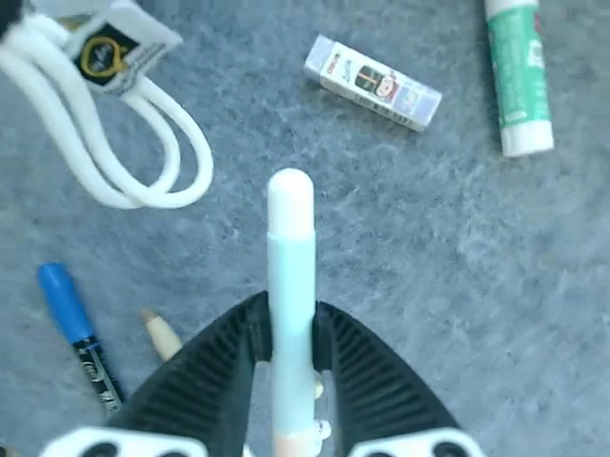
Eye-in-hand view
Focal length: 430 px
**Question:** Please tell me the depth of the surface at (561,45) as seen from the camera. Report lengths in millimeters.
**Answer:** 197 millimeters

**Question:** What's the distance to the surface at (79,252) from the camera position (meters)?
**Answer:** 0.221 meters

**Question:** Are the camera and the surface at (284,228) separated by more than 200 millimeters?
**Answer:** no

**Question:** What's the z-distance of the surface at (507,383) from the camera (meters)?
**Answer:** 0.207 meters

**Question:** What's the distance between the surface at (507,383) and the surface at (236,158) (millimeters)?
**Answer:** 170 millimeters

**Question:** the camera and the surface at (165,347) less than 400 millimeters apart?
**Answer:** yes

